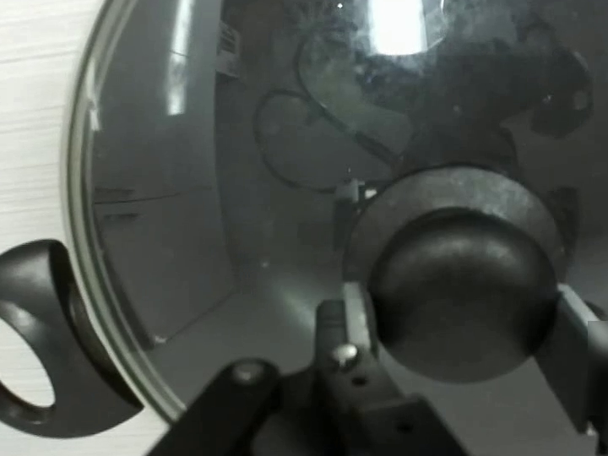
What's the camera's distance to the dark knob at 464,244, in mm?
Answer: The camera is 151mm from the dark knob at 464,244.
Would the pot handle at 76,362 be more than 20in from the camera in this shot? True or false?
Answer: False.
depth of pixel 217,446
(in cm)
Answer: Its depth is about 9.7cm.
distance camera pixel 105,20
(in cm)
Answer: The depth is 20.5cm.
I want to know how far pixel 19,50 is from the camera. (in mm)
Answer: It's about 316mm away.
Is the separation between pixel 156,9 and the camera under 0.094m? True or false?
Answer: False.
